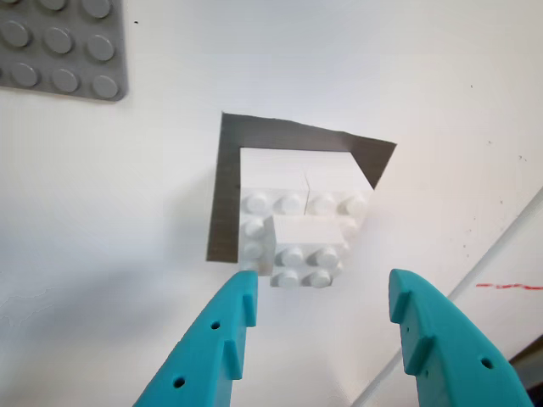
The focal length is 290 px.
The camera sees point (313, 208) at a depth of seven centimetres.
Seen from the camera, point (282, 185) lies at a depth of seven centimetres.
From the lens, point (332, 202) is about seven centimetres away.
